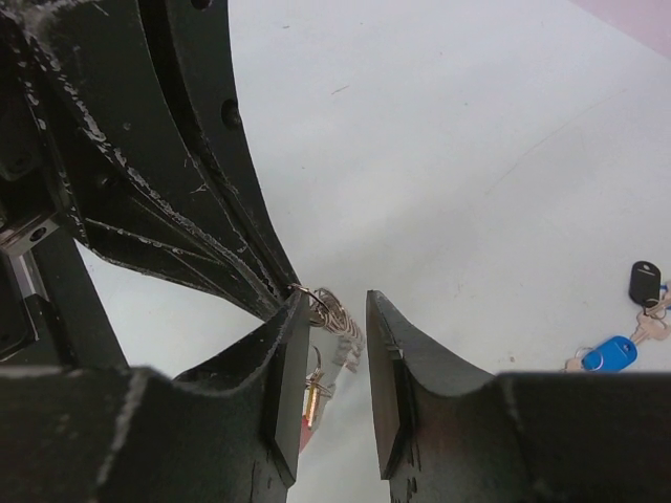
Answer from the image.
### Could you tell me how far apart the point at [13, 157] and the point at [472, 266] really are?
32.5 cm

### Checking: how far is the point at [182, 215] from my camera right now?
11.2 cm

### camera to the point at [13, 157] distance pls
9.8 cm

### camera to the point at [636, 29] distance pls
51.6 cm

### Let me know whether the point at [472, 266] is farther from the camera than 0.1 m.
Yes

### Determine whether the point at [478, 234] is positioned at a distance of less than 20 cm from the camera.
No

